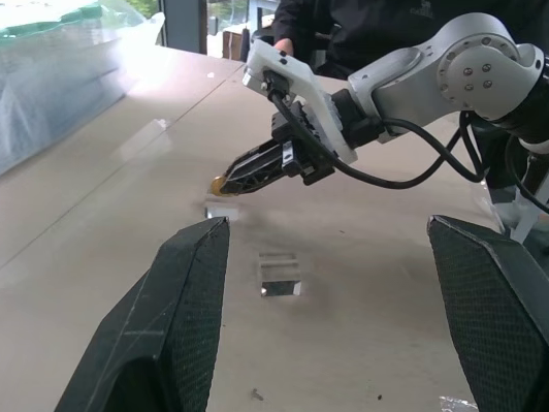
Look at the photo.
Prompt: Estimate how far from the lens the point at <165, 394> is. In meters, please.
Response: ~0.062 m

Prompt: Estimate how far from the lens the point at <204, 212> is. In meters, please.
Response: ~0.349 m

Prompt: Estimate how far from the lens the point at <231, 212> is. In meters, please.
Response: ~0.353 m

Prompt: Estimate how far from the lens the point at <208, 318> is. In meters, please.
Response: ~0.081 m

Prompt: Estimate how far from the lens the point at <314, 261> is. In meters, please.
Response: ~0.309 m

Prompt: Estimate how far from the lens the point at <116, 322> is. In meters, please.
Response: ~0.065 m

